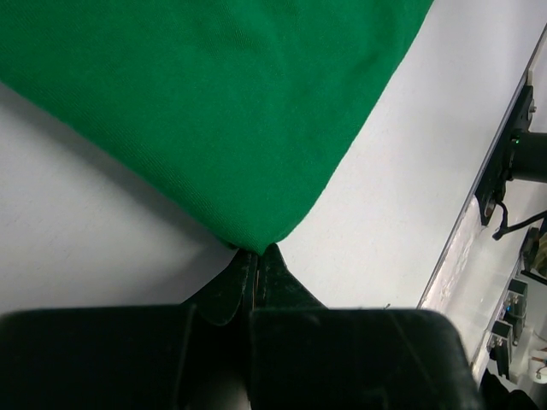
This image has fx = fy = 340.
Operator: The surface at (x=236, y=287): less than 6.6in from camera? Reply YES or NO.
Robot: YES.
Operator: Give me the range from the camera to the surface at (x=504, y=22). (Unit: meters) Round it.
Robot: 0.34m.
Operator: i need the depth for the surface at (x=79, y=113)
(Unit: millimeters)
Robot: 87mm.
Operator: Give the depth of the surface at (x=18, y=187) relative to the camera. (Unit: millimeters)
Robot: 87mm.
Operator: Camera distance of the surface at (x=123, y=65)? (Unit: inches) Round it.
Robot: 4in.
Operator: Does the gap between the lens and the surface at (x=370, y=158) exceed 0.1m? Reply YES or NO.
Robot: YES.
